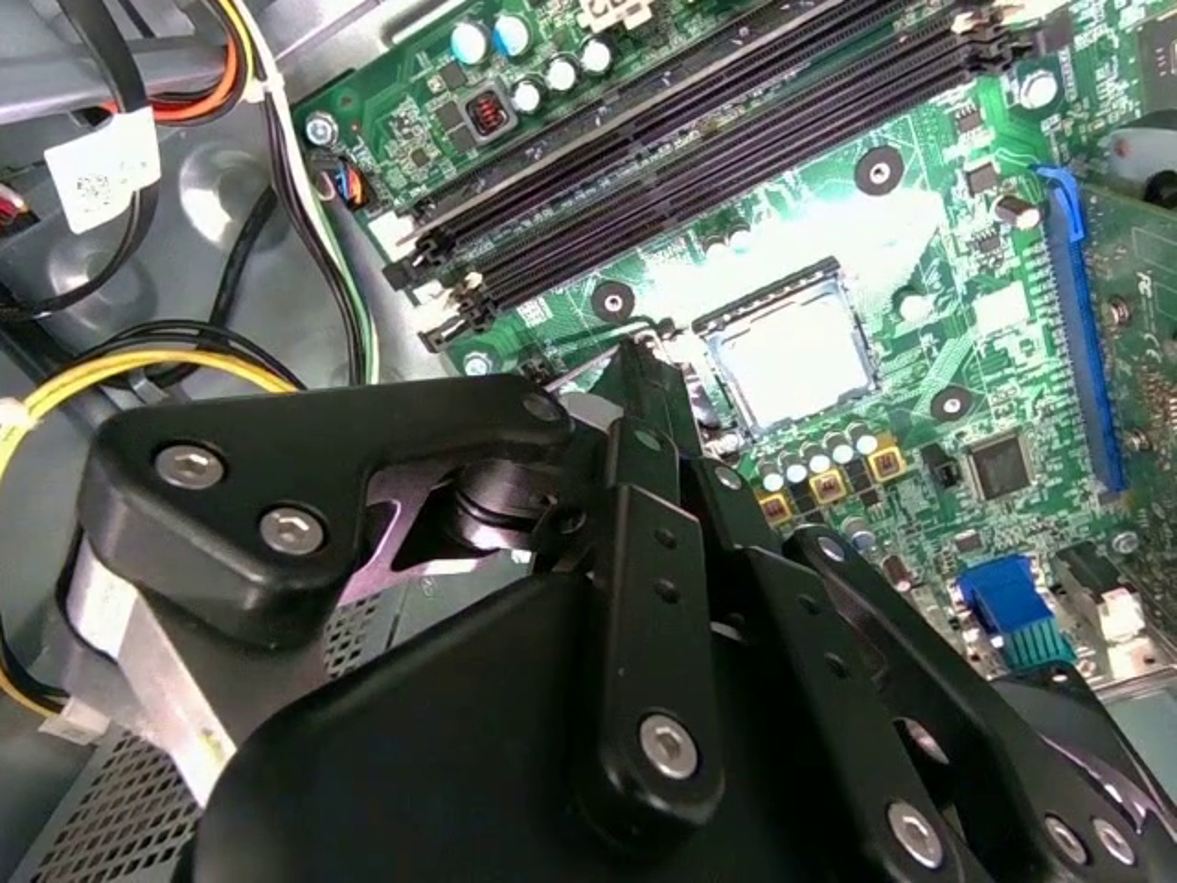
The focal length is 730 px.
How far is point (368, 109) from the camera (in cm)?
17.7
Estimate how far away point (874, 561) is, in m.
0.248
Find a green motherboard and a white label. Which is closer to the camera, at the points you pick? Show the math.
Green motherboard: at (872, 321), depth ≈ 20.3 cm
White label: at (107, 164), depth ≈ 11.5 cm
Depths: 11.5 < 20.3
Closer: white label
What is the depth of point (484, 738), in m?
0.065
